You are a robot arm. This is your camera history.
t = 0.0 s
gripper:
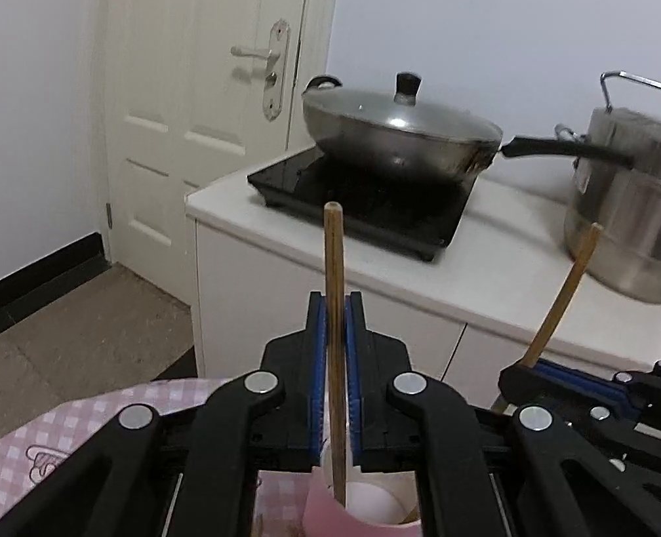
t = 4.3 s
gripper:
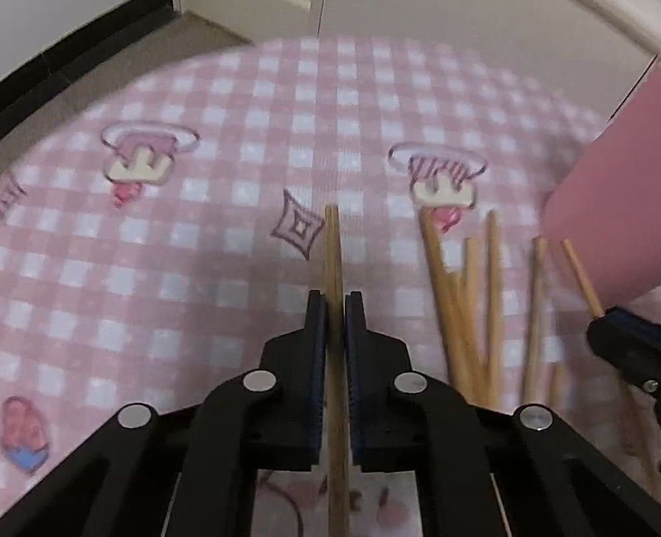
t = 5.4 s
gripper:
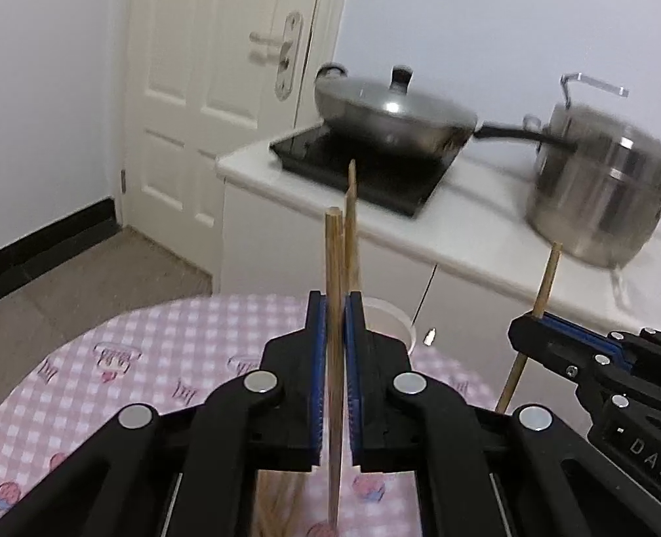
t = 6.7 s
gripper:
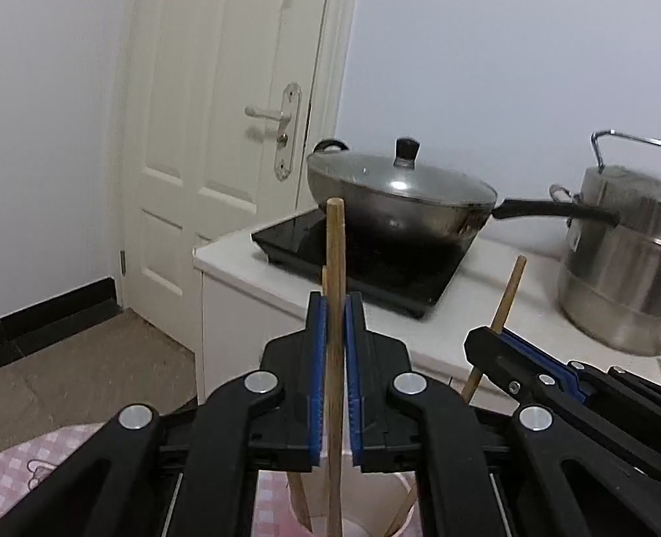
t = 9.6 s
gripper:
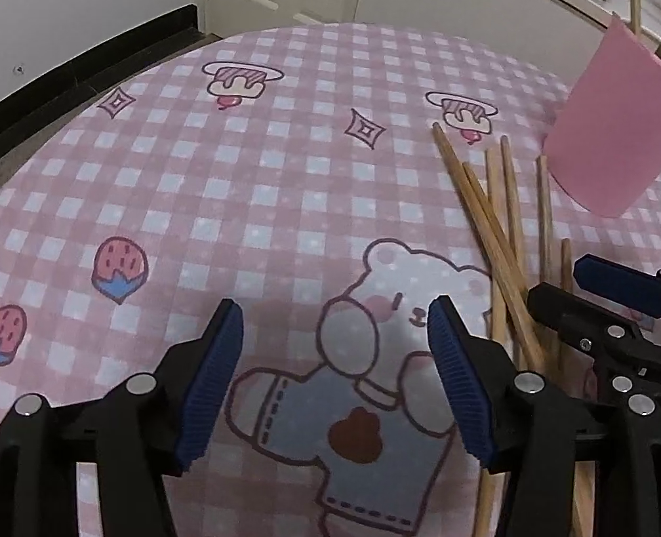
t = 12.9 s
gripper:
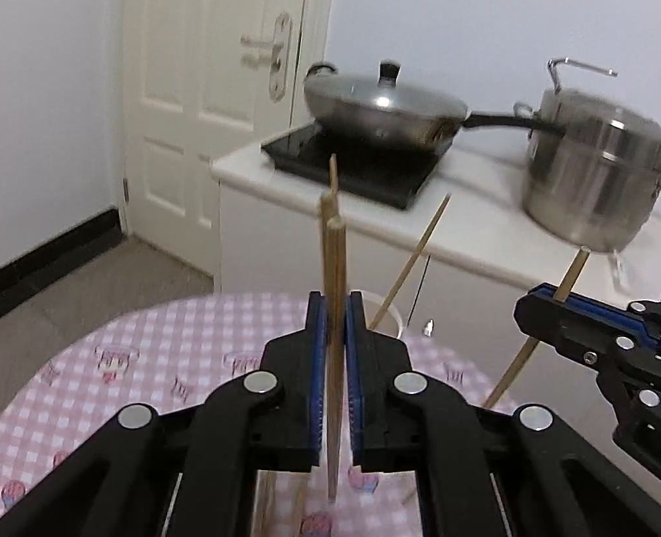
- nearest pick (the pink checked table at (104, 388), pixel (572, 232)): The pink checked table at (104, 388).
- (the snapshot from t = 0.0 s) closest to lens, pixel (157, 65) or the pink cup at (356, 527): The pink cup at (356, 527).
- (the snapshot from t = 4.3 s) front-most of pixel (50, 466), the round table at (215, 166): Pixel (50, 466).
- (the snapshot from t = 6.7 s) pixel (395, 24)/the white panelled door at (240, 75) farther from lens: The white panelled door at (240, 75).
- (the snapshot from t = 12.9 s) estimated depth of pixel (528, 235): 62.1 cm.
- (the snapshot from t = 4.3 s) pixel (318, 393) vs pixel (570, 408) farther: Pixel (570, 408).
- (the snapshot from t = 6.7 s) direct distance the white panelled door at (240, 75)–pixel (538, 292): 92.7 cm.
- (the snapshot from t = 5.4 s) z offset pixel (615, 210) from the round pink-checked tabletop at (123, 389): 16.8 cm.
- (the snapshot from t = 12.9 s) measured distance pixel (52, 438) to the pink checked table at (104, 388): 8.5 cm.
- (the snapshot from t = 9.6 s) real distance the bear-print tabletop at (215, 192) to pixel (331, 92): 10.7 cm.
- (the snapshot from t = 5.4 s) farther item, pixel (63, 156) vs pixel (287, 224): Pixel (63, 156).
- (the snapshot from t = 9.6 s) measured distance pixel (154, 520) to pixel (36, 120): 154.3 cm.
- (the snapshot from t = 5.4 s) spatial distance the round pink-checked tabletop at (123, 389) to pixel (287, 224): 37.6 cm.
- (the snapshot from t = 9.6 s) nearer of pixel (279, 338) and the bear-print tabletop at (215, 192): Pixel (279, 338).
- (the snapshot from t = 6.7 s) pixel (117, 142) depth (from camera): 137.5 cm.
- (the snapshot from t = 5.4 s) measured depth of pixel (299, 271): 68.2 cm.
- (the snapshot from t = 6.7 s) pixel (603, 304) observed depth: 47.5 cm.
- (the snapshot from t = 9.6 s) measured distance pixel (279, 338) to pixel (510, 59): 31.8 cm.
